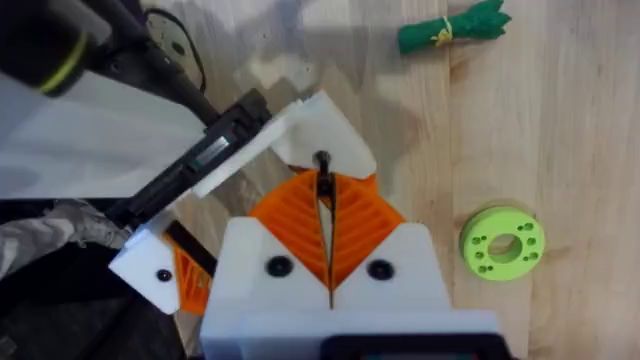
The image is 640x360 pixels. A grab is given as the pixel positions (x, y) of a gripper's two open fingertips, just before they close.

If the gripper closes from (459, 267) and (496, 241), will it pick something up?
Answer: Yes

